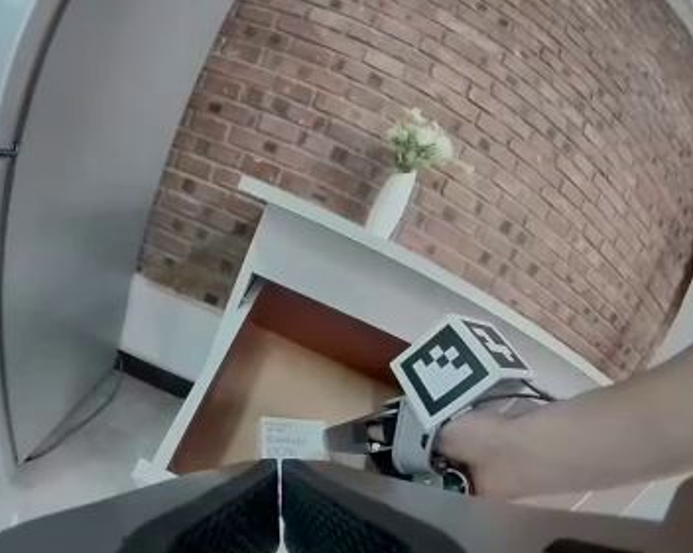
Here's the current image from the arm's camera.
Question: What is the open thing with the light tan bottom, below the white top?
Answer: An open drawer

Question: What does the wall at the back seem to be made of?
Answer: Reddish-brown bricks

Question: how much further is the vase at (392, 199) than the surface at (278, 441) from the cam
(in centimeters)
Answer: 46.5

Question: Please compute the straight-line distance between the surface at (298, 113) and the fridge at (30, 144). (in centimeters)
Answer: 66.0

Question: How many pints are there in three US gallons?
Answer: There are 24 US pints in three US gallons.

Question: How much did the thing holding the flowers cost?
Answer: I can't tell its price from a photo.

